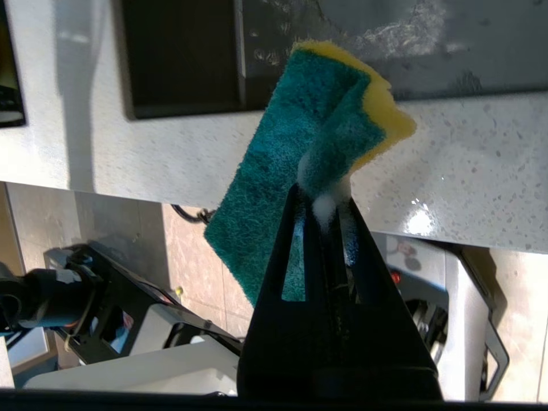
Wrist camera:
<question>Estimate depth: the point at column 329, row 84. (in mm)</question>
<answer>Roughly 109 mm from the viewpoint.</answer>
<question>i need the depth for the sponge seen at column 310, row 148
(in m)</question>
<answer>The sponge seen at column 310, row 148 sits about 0.115 m away.</answer>
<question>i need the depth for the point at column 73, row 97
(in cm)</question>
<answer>52.7 cm.</answer>
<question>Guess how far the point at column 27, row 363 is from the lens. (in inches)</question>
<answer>That's 106.9 in.</answer>
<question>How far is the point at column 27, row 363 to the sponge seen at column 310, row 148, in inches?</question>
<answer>That's roughly 132.9 in.</answer>
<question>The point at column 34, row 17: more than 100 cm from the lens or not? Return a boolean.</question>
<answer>False</answer>
